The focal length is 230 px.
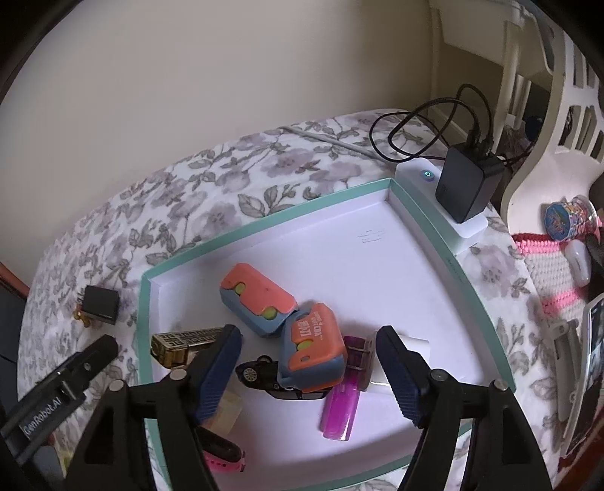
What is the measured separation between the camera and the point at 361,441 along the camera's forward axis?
0.132 meters

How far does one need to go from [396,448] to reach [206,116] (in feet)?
1.724

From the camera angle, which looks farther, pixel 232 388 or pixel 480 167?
pixel 232 388

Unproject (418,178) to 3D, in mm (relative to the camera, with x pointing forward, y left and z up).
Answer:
(211, -116, 92)

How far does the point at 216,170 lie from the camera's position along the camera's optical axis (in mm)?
324

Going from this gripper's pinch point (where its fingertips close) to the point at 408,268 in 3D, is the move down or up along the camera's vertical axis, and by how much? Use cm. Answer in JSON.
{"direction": "up", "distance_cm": 3.5}

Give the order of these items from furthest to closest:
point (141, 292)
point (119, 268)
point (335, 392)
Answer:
1. point (119, 268)
2. point (141, 292)
3. point (335, 392)

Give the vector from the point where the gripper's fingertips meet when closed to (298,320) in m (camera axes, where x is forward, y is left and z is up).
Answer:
(0.030, 0.007, -0.001)

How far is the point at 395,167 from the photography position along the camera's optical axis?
26.1cm

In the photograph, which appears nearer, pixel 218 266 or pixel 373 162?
pixel 218 266

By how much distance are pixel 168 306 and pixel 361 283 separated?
19.8 centimetres

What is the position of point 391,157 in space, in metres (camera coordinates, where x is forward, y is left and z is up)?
(0.273, -0.114, 0.146)

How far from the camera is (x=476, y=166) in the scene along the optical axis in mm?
125

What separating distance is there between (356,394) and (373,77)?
480 mm

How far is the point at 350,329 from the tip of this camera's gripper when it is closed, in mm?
60

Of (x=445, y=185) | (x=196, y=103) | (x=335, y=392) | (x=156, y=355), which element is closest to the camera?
(x=156, y=355)

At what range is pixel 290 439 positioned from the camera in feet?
0.461

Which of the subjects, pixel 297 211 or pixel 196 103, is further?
pixel 196 103

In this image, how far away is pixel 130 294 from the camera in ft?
0.780

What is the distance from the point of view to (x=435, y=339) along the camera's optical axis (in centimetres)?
15.9

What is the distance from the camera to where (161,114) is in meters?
0.304

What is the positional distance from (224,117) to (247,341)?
387 millimetres

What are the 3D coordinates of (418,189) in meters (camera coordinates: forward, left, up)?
(0.204, -0.112, 0.076)

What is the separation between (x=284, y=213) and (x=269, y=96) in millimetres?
281

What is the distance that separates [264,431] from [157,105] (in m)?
0.512

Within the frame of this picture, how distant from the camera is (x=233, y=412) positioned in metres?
0.134

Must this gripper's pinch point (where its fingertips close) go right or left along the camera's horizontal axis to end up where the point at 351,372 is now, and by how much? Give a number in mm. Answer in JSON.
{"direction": "right", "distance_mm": 30}
